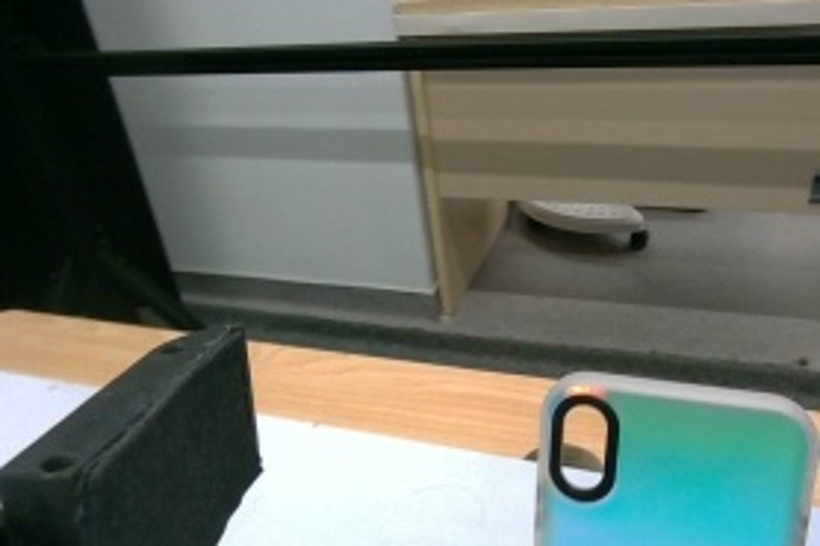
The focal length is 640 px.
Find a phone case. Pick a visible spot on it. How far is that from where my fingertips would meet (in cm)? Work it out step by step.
Where the fingertips would meet: at (532, 346), depth ~ 11.2 cm
Phone case: at (668, 541), depth ~ 18.2 cm
Ahead = object depth - fingertip depth = 18.2 - 11.2 = 7.0 cm
Right of the fingertips ~ 4.4 cm
Down from the fingertips ~ 6.0 cm
Straight-line distance = sqrt(ahead**2 + right**2 + down**2) = sqrt(7.0**2 + 4.4**2 + 6.0**2) = 10.2 cm
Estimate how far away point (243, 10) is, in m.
1.328
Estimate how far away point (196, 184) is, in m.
1.644
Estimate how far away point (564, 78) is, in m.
1.265
